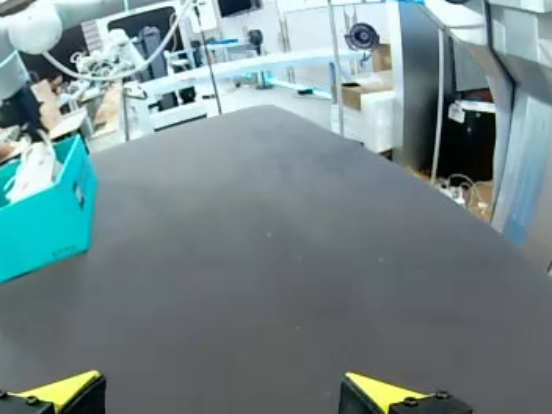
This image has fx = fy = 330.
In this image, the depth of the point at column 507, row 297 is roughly 36 cm.
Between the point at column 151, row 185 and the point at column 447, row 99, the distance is 193 cm.
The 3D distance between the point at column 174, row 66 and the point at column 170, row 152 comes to 291 cm.
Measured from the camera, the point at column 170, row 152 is 90 cm away.
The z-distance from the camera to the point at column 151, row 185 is 72 cm.
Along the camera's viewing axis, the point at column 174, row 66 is 332 cm out.
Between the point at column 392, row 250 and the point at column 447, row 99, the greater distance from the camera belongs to the point at column 447, row 99.
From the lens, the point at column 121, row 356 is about 33 cm away.
